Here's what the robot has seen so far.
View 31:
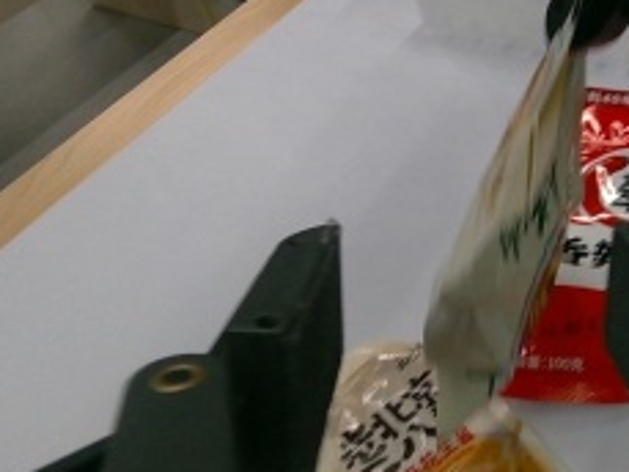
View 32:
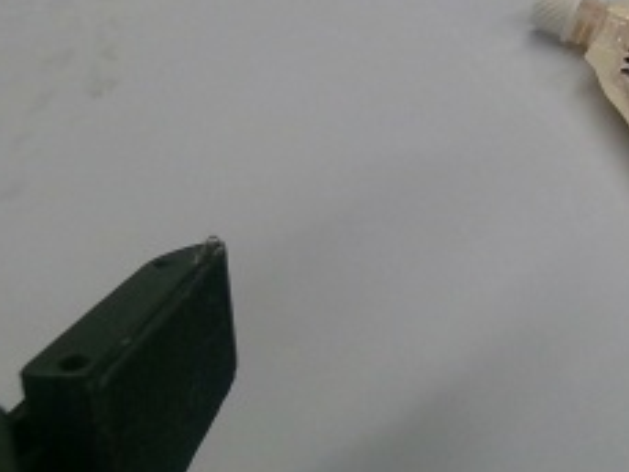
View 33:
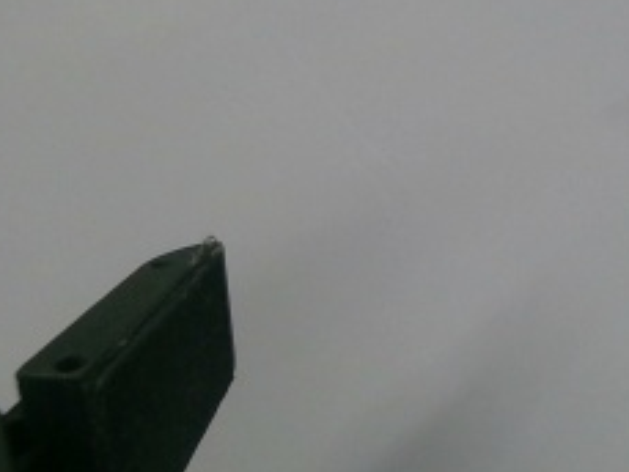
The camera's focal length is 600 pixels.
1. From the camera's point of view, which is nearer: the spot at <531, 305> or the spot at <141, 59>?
Going with the spot at <531, 305>.
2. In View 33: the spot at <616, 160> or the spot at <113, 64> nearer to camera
Should be the spot at <616, 160>.
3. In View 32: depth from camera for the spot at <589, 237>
0.168m from the camera.
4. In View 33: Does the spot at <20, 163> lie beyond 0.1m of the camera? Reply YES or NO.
YES
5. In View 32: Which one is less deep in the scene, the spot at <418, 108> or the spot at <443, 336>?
Going with the spot at <443, 336>.
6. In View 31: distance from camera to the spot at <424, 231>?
That's 0.355m.
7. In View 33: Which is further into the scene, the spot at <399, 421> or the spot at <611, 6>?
The spot at <611, 6>, by depth.
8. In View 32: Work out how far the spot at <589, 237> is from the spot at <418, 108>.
They're about 0.079m apart.
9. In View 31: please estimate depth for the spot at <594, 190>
Looks like 0.335m.
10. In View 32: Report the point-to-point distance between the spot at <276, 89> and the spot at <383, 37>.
~0.051m
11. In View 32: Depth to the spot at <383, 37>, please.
0.243m.
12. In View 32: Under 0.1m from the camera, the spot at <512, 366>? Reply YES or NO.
NO
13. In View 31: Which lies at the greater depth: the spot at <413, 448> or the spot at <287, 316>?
The spot at <413, 448> is further.
